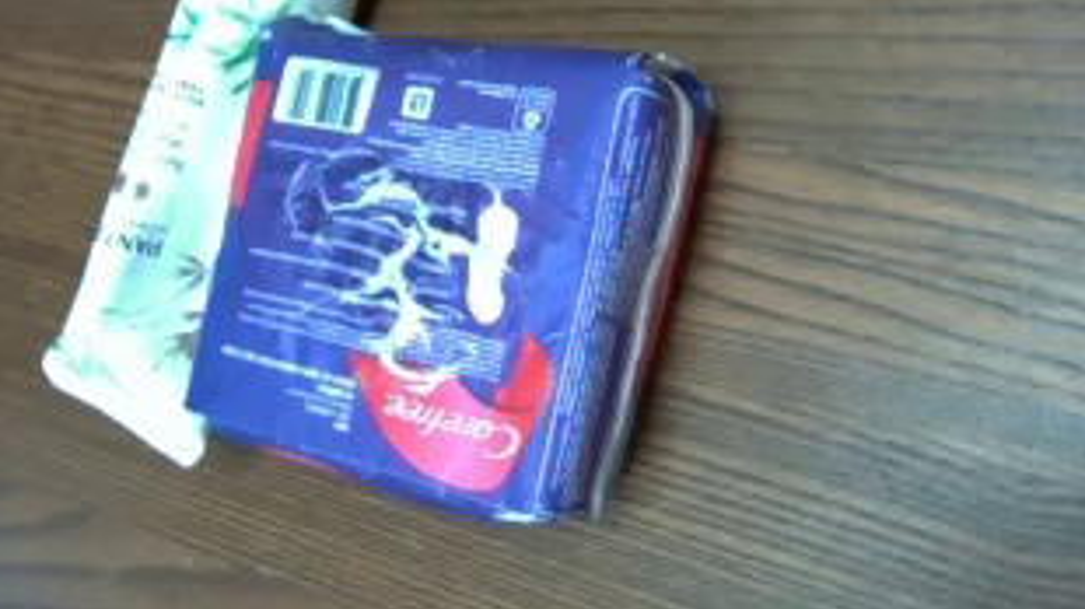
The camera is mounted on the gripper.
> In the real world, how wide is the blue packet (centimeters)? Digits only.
12.5
